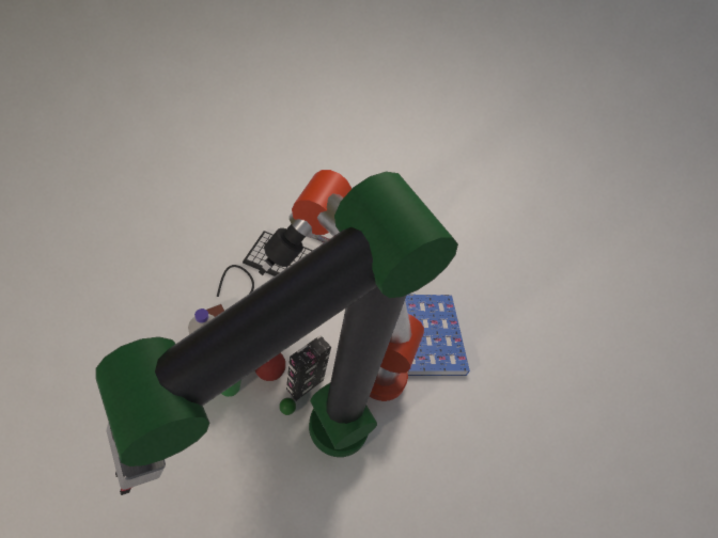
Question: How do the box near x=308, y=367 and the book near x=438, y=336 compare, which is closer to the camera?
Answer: box

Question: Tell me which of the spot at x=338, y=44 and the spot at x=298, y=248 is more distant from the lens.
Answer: spot at x=338, y=44

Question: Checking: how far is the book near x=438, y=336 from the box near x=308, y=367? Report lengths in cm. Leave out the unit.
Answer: 40.8

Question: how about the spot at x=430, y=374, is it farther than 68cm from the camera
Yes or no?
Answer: yes

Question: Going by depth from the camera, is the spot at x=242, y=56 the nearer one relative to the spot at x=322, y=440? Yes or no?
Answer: no

